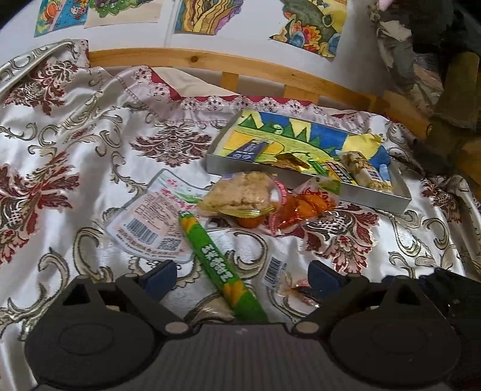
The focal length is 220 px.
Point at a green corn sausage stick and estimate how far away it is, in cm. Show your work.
Pixel: (221, 267)
Edges: (208, 277), (228, 264)
Apparent span = √((228 − 208)² + (277 − 264)²) = 24 px
True span ≈ 1.9 cm
Depth = focal length × true span ÷ apparent span = 220 × 1.9 ÷ 24 = 17.4 cm
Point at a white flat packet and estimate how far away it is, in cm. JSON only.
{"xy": [150, 219], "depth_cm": 22.2}
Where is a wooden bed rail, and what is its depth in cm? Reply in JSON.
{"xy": [240, 68], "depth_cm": 52.7}
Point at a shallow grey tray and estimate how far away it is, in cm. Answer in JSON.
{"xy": [375, 197], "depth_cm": 30.5}
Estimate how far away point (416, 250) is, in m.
0.242
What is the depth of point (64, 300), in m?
0.061
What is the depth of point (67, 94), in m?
0.302
